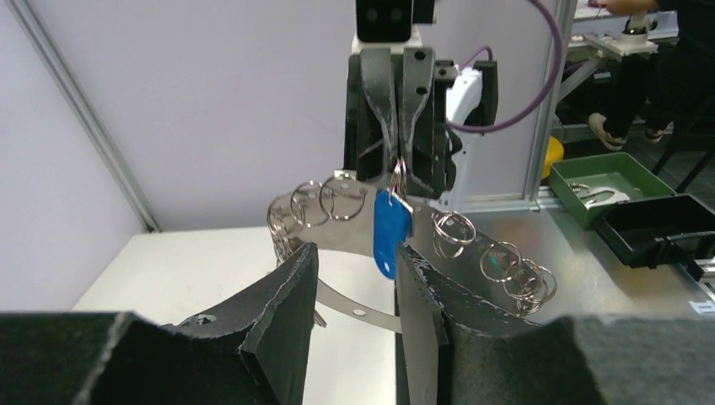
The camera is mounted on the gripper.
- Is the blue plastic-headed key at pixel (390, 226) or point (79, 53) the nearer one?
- the blue plastic-headed key at pixel (390, 226)
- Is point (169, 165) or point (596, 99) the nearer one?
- point (169, 165)
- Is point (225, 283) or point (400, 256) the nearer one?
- point (400, 256)
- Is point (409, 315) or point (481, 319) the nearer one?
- point (481, 319)
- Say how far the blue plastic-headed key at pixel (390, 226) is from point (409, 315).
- 5.9 centimeters
